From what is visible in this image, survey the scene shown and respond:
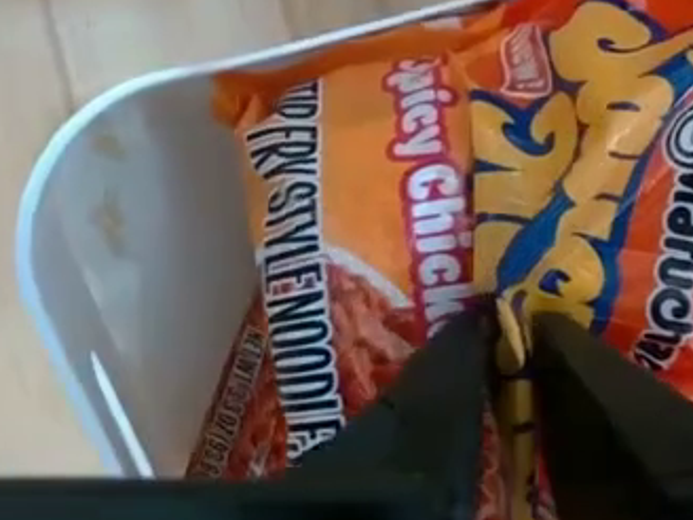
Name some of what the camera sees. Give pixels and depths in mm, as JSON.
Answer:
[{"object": "crinkly orange-red packet", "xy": [607, 119], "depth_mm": 103}]

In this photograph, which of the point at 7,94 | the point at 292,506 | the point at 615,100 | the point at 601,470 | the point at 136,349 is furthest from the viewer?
the point at 136,349

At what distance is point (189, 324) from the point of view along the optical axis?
176mm

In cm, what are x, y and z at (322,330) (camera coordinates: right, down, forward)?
(-0.3, 1.1, 11.0)

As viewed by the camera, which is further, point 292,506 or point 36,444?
point 36,444

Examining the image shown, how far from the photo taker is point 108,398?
0.565 feet

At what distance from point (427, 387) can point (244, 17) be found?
0.12 m

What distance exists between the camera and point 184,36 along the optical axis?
0.528 ft

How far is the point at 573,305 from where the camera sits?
104 millimetres

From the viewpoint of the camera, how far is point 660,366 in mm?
107

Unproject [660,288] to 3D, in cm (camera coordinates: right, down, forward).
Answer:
(5.1, 0.5, 10.5)

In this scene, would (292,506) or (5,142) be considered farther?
(5,142)

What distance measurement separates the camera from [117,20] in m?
0.15

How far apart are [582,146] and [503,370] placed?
0.04m

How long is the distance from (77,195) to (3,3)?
41 millimetres

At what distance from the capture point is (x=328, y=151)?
0.11 m

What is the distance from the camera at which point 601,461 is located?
0.230ft

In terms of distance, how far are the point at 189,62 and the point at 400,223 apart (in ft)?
0.27
